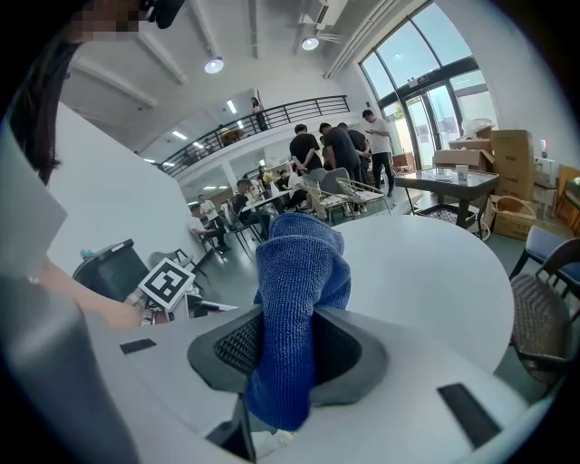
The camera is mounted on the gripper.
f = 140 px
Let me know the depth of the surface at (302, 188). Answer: 2.77 meters
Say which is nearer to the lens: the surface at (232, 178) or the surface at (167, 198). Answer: the surface at (167, 198)
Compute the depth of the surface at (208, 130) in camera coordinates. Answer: 4.73 meters
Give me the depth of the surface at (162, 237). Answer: 1.80 meters
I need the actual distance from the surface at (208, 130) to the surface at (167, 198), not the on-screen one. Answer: 4.93 meters
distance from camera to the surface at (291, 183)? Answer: 2.93 meters
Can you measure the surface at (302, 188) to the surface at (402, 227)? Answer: 2.63 meters
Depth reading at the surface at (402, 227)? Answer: 0.33 meters
